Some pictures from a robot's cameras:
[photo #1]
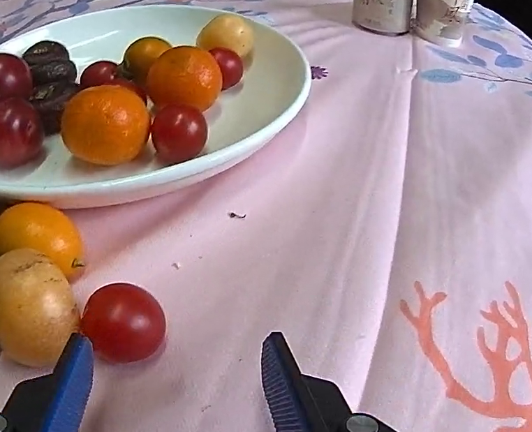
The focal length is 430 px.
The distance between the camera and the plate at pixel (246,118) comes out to 25.6 cm.
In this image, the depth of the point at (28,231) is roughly 15.3 cm.
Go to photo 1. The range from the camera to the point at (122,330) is 13.6 cm.
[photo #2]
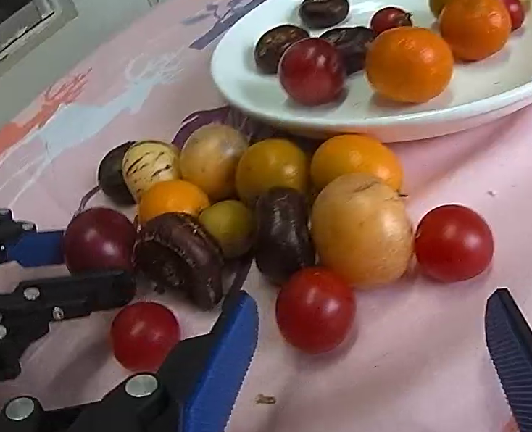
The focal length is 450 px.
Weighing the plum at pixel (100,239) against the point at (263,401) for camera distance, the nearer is the point at (263,401).
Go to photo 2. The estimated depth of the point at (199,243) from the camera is 17.9 cm.
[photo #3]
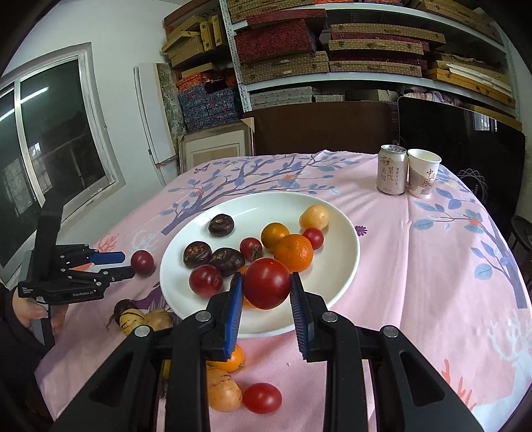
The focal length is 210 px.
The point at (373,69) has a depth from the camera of 73.5 cm.
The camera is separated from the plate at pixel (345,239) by 24.2 cm.
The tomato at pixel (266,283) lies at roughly 10.7 cm from the camera.
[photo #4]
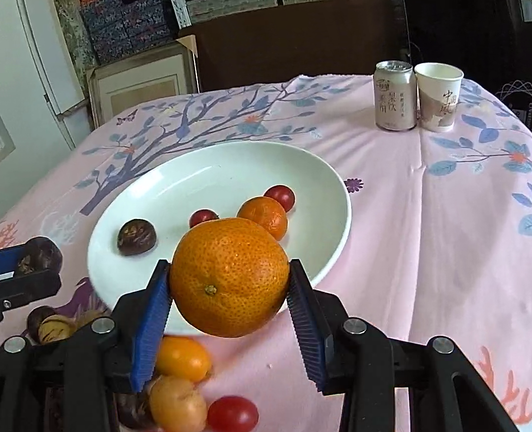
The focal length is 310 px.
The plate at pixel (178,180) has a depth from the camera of 37.0 cm.
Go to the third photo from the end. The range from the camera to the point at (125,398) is 8.0 cm.
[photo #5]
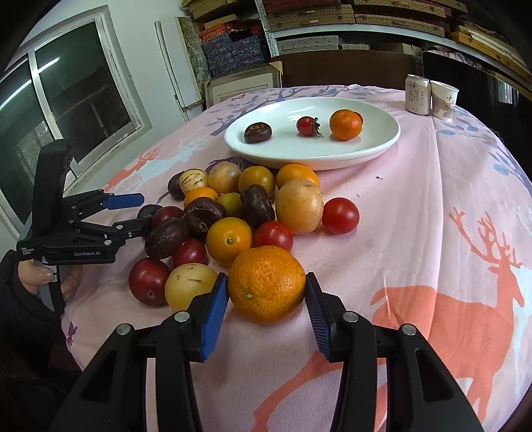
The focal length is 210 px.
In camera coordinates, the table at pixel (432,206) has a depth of 14.7 cm.
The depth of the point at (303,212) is 14.6 cm.
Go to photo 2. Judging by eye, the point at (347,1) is 32.8 cm from the camera.
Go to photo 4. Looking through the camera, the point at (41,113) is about 113.3 cm away.
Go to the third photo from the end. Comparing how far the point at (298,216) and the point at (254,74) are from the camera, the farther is the point at (254,74).
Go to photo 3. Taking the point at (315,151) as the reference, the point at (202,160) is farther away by 24.7 cm.
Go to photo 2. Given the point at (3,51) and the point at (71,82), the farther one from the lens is the point at (3,51).
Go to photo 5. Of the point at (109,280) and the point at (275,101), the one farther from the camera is the point at (275,101).
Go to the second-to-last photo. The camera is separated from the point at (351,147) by 39.2 cm.
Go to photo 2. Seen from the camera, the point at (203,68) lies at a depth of 38.2 cm.
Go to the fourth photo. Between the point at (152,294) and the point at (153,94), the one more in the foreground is the point at (152,294).
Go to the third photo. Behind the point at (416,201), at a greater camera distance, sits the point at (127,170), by 82.6 cm.
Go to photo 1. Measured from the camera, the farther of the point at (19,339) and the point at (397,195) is the point at (397,195).
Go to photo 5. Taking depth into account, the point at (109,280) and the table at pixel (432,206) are 34.6 cm apart.
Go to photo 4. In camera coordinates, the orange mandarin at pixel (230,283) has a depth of 10.0 cm.
